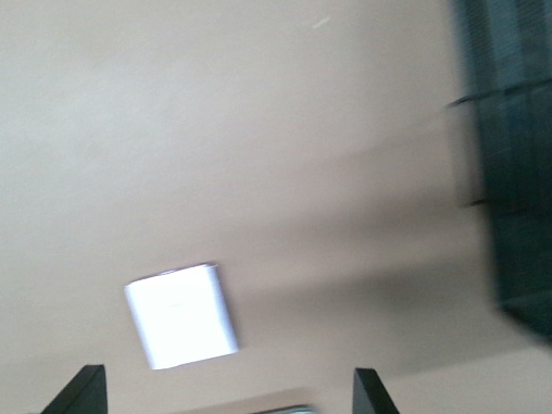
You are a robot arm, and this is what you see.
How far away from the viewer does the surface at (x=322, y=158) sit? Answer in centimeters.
The camera is separated from the surface at (x=322, y=158) by 37 centimeters.
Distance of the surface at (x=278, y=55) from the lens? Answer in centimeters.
The distance from the camera to the surface at (x=278, y=55) is 35 centimeters.
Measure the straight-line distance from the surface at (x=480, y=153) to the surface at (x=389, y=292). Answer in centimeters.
Going straight from the surface at (x=480, y=153) to the surface at (x=389, y=292) covers 14 centimeters.
